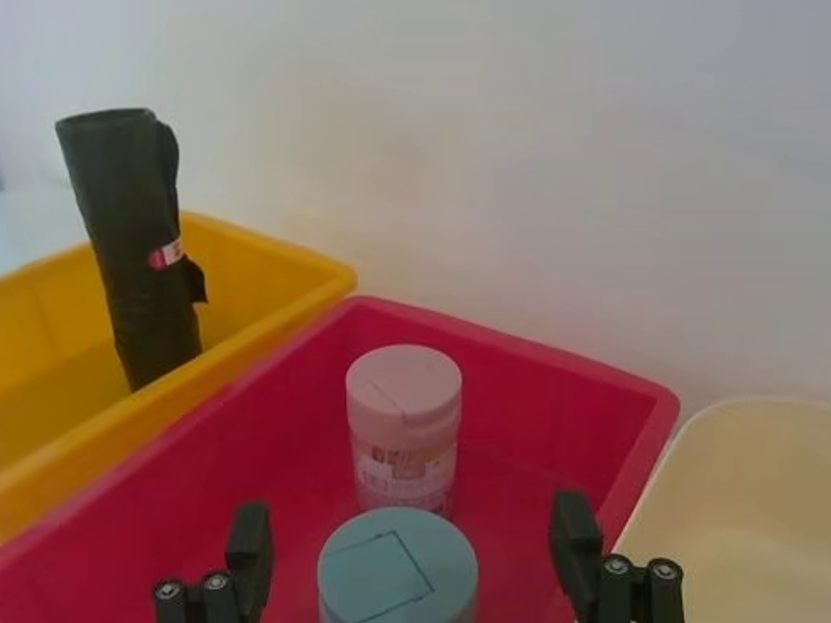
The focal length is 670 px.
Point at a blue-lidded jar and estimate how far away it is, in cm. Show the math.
Pixel: (397, 585)
Opposite edges: (317, 588), (477, 573)
Span in the image = √((477 − 317)² + (588 − 573)²) = 161 px
Real span ≈ 4.7 cm
Depth = focal length × real span ÷ span in the image = 670 × 4.7 ÷ 161 = 19.6 cm
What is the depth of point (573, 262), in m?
0.366
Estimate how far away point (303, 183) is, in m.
0.462
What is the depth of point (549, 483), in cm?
33.1
